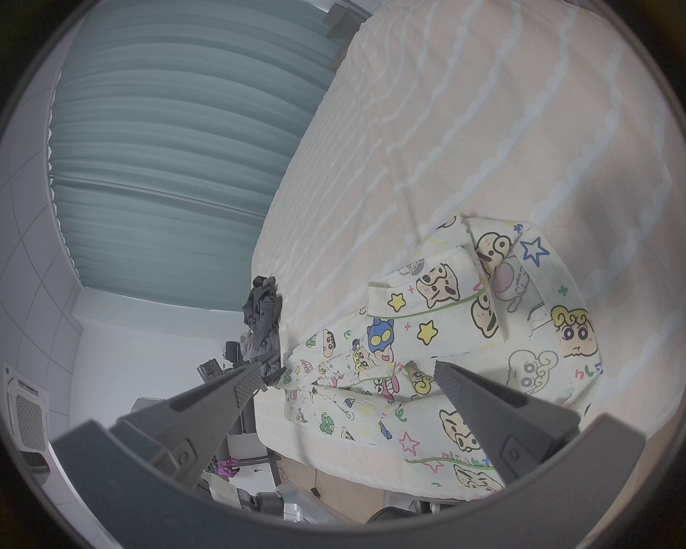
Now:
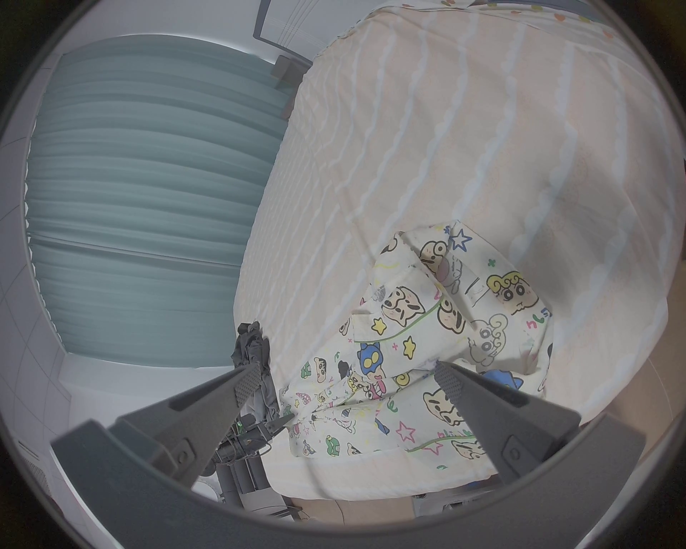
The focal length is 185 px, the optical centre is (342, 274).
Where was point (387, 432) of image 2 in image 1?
[389, 438]
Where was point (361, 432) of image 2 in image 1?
[359, 421]
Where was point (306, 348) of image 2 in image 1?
[320, 318]
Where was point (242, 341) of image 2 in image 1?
[256, 294]
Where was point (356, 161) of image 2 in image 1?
[417, 122]
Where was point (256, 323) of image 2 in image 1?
[272, 278]
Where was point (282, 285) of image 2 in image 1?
[306, 245]
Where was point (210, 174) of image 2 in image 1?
[246, 119]
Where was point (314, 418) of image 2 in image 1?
[314, 392]
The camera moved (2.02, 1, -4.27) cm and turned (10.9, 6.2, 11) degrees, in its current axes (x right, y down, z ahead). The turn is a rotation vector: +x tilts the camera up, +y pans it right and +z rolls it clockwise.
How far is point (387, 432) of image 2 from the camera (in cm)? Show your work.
Match in image 1: (389, 438)
Lens distortion: too large to triangulate
Depth ~ 17.9 cm
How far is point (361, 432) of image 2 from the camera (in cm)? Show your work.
Match in image 1: (359, 421)
Lens distortion: too large to triangulate
Depth ~ 23.4 cm
